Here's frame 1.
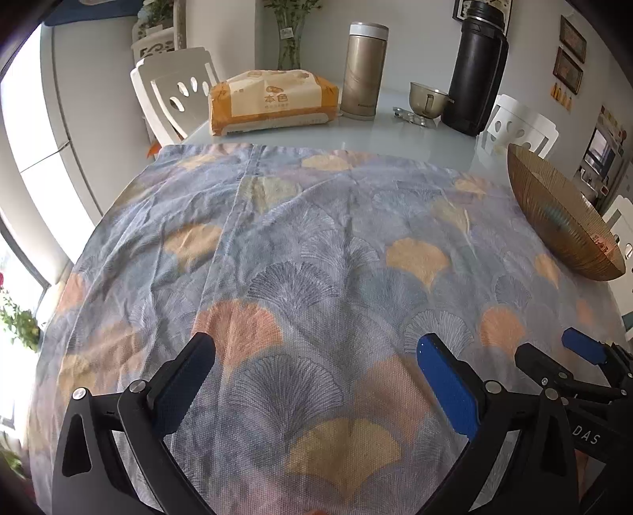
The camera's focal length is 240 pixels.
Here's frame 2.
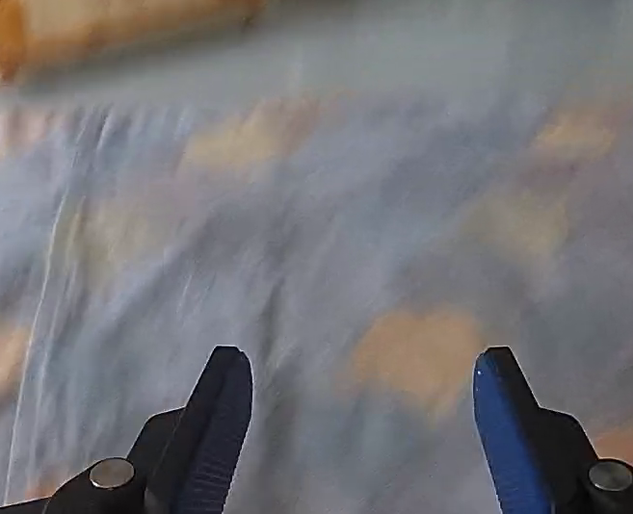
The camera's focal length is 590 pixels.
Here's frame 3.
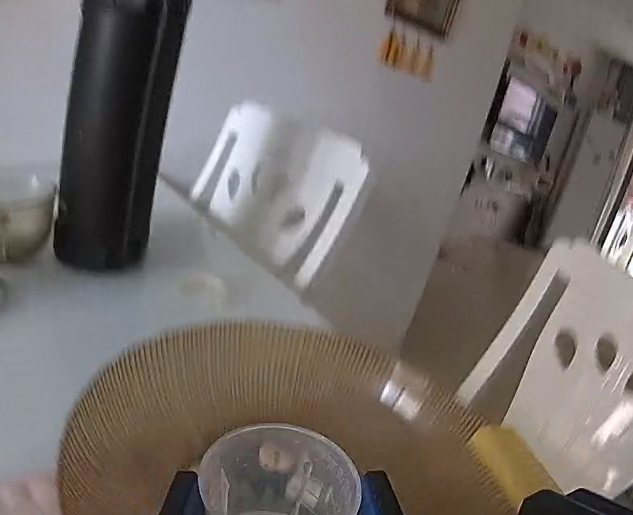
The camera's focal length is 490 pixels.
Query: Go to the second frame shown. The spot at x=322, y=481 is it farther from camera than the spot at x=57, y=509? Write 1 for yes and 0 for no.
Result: 1
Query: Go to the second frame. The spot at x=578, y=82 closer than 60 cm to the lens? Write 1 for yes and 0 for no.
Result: 1
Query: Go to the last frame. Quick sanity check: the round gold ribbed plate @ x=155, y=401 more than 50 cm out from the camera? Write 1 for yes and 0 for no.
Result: 0
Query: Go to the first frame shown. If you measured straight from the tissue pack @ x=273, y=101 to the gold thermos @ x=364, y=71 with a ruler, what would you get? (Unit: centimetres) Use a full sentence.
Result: Taking depth into account, the tissue pack @ x=273, y=101 and the gold thermos @ x=364, y=71 are 18.1 cm apart.
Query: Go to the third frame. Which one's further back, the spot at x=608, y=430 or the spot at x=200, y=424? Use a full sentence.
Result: Between the spot at x=608, y=430 and the spot at x=200, y=424, the more distant from the lens is the spot at x=608, y=430.
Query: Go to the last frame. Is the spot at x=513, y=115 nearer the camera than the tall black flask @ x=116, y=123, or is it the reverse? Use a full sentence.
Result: Measured from the camera, the closer of the spot at x=513, y=115 and the tall black flask @ x=116, y=123 is the tall black flask @ x=116, y=123.
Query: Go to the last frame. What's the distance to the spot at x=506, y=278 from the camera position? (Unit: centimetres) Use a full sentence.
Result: The spot at x=506, y=278 has a depth from the camera of 390.3 cm.
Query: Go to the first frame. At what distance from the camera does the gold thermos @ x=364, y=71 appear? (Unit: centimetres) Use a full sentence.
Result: Along the camera's viewing axis, the gold thermos @ x=364, y=71 is 32.0 cm out.
